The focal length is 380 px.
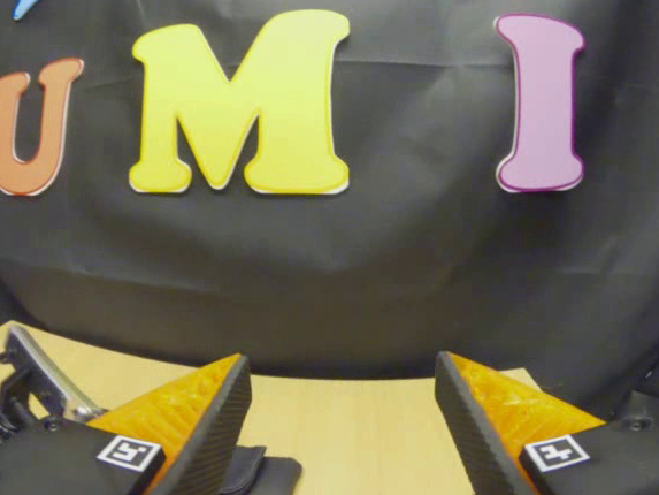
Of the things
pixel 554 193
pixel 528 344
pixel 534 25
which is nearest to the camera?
pixel 534 25

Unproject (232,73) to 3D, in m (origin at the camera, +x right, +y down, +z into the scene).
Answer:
(-0.157, -0.308, 0.506)

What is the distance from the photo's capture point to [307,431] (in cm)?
52.0

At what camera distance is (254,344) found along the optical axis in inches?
25.68

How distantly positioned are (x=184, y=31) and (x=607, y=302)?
97.7 cm

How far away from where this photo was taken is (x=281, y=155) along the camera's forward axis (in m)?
0.533

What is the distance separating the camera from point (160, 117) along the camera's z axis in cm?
53.3

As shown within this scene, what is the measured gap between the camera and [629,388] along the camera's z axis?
0.560 m

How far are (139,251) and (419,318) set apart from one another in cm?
51.0

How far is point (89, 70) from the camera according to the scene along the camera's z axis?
1.716ft

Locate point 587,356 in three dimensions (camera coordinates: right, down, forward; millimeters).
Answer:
(535, 279, 609)

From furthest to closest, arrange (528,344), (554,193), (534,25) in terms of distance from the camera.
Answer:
(528,344) > (554,193) > (534,25)

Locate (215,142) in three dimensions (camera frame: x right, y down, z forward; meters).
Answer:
(-0.181, -0.184, 0.536)

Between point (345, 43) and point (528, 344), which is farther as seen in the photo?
point (528, 344)

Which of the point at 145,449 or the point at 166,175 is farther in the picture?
the point at 166,175

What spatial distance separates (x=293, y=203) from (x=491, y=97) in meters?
0.357

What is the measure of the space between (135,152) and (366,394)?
2.069ft

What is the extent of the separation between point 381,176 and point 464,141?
141mm

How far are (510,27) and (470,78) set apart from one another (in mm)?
120

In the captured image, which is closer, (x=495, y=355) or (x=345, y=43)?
(x=345, y=43)

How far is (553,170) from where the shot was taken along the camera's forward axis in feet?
1.634

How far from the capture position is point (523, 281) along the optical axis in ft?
1.896

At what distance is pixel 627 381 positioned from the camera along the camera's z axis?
58.1 centimetres
